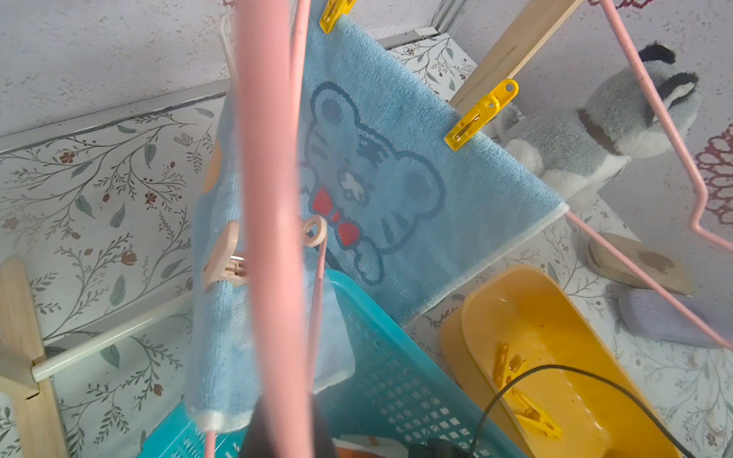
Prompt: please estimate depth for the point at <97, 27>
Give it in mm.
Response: 363

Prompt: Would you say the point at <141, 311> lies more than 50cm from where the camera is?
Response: No

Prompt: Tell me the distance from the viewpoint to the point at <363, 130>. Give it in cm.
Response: 33.7

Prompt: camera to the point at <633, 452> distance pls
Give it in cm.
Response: 49.7

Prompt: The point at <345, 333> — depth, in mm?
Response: 318

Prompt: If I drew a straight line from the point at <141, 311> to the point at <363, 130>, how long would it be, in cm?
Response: 27.7

